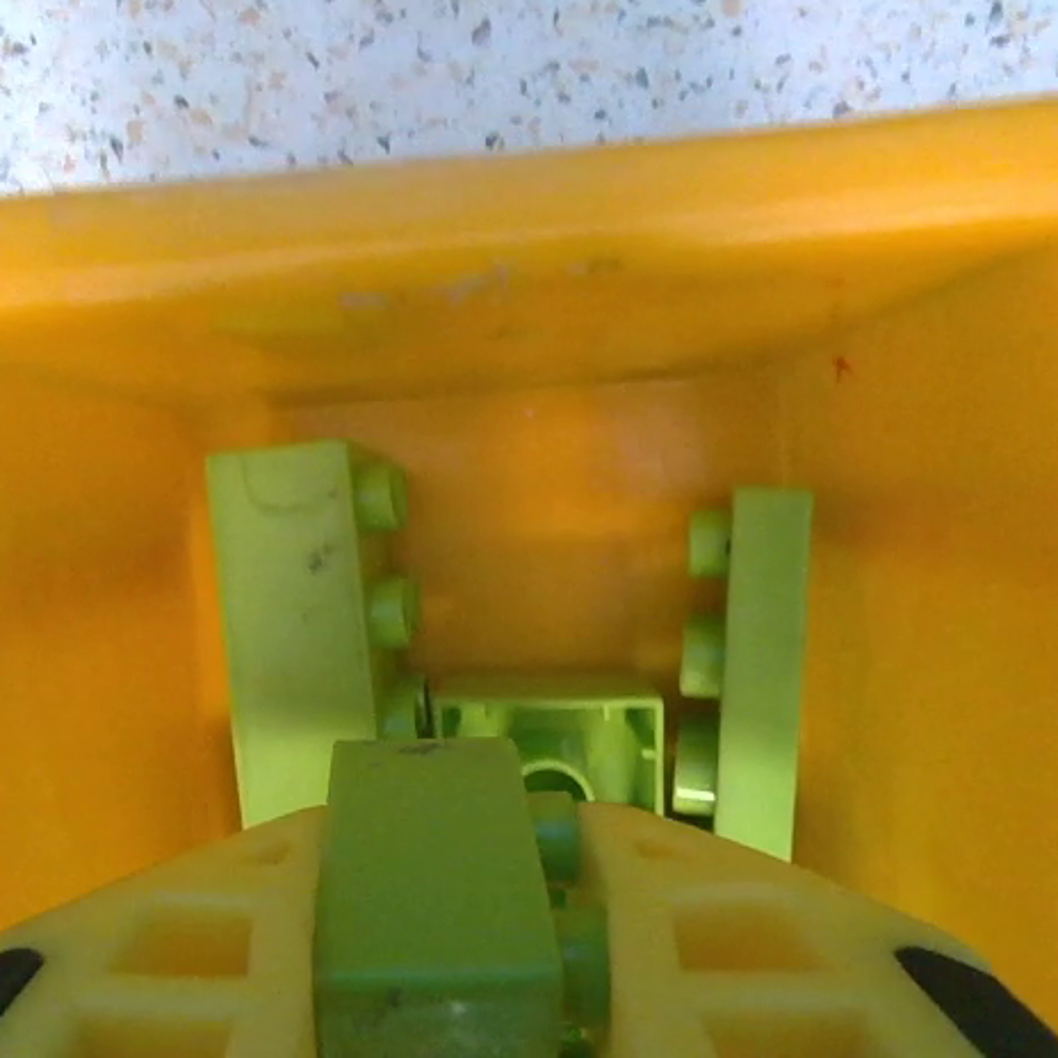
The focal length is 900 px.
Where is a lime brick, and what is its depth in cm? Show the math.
Pixel: (427, 865)
Opposite edges: (318, 899), (548, 899)
Size in the image = 548 - 318 = 230 px
True size ≈ 1.8 cm
Depth = focal length · true size / size in the image = 900 · 1.8 / 230 = 7.0 cm
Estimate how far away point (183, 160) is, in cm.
15.0
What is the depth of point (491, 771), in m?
0.086
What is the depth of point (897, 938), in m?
0.063
